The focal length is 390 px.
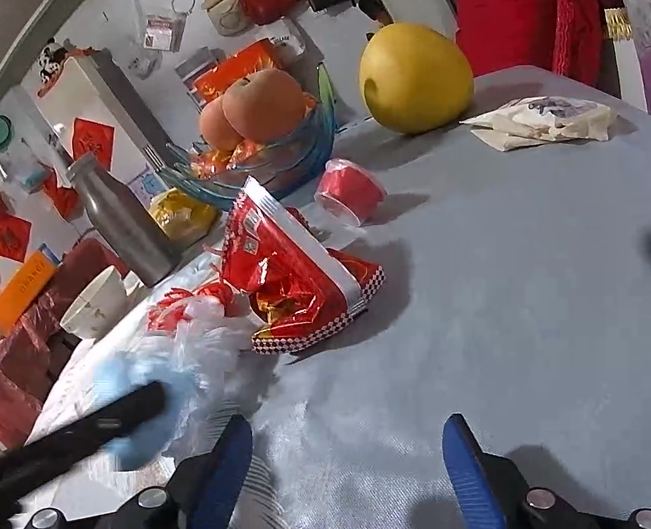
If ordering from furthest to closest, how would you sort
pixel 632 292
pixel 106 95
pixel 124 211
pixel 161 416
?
pixel 106 95 > pixel 124 211 > pixel 161 416 > pixel 632 292

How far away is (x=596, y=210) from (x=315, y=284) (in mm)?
166

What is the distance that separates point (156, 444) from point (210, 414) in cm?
4.1

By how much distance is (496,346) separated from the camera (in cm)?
15.2

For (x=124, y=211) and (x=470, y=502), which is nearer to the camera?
(x=470, y=502)

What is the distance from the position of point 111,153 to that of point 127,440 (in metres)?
2.579

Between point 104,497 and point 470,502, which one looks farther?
point 104,497

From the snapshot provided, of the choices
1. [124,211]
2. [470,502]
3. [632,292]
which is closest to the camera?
[470,502]

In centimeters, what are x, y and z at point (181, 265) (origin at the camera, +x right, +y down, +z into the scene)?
(-19.8, -0.3, 51.2)

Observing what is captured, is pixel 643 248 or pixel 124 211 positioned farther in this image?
pixel 124 211

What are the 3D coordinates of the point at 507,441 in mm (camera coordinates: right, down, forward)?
(64, 61, 116)

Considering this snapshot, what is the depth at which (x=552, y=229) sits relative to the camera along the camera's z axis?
18.9 cm

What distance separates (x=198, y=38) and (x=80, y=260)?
58.92 inches

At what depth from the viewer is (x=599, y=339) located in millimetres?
125

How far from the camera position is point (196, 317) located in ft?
0.776

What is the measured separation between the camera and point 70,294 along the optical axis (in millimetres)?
1525

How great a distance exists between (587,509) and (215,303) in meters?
0.228

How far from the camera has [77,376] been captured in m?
0.427

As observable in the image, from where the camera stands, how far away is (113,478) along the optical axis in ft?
0.717

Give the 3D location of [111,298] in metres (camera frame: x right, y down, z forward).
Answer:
(-0.286, 0.035, 0.465)

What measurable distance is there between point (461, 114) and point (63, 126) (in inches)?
105.78

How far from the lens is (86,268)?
1.657m

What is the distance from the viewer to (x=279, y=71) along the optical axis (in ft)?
1.202
